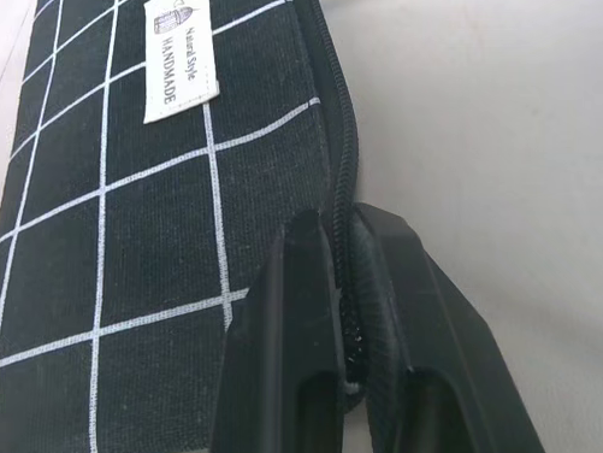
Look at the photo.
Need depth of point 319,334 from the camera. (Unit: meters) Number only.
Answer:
0.063
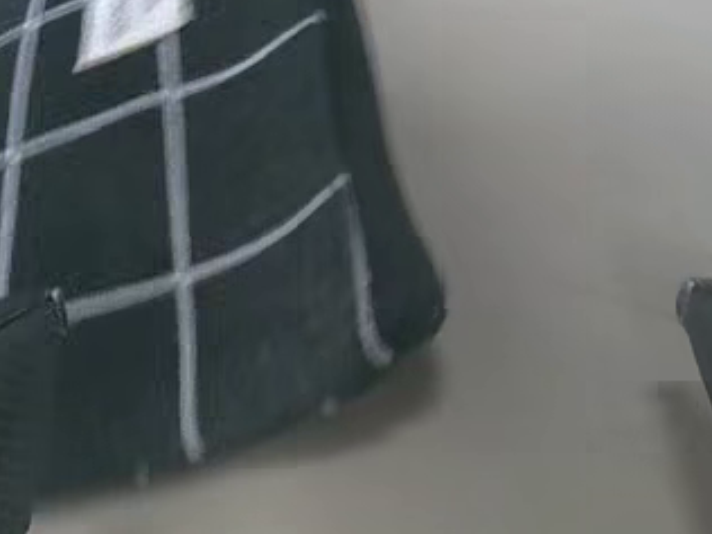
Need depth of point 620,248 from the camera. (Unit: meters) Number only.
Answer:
0.132
